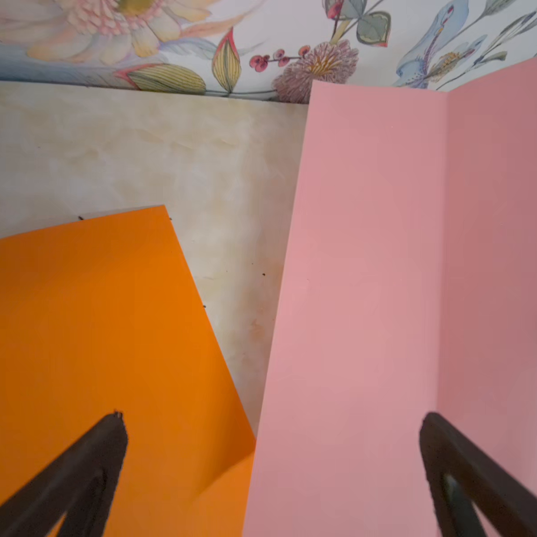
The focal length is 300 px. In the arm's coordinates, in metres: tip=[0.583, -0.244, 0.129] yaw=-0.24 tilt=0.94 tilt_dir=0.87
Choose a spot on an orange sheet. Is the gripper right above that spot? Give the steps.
Orange sheet: pixel (43, 329)
Where the gripper would land: (180, 405)
Error right in the image ≈ -0.076 m
Error up in the image ≈ 0.039 m
Image right, in the arm's axes = (cos(yaw), sin(yaw)) = (cos(-0.24), sin(-0.24)) = (0.971, -0.238)
Image up, in the arm's axes = (-sin(yaw), cos(yaw)) = (0.238, 0.971)
Move = error right × image right + error up × image up = -0.076 × (0.971, -0.238) + 0.039 × (0.238, 0.971) = (-0.065, 0.056) m
New position = tip + move = (0.583, -0.244) + (-0.065, 0.056) = (0.518, -0.188) m
Distance to move = √((-0.065)² + 0.056²) = 0.086 m
Lined up (within 0.02 m)? 0.086 ≥ 0.02, so no
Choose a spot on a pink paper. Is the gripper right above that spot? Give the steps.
Pink paper: pixel (491, 207)
Where the gripper would land: (180, 405)
Error right in the image ≈ 0.146 m
Error up in the image ≈ 0.108 m
Image right, in the arm's axes = (cos(yaw), sin(yaw)) = (cos(-0.24), sin(-0.24)) = (0.971, -0.238)
Image up, in the arm's axes = (-sin(yaw), cos(yaw)) = (0.238, 0.971)
Move = error right × image right + error up × image up = 0.146 × (0.971, -0.238) + 0.108 × (0.238, 0.971) = (0.167, 0.070) m
New position = tip + move = (0.583, -0.244) + (0.167, 0.070) = (0.750, -0.174) m
Distance to move = √(0.167² + 0.070²) = 0.181 m
Lined up (within 0.02 m)? 0.181 ≥ 0.02, so no
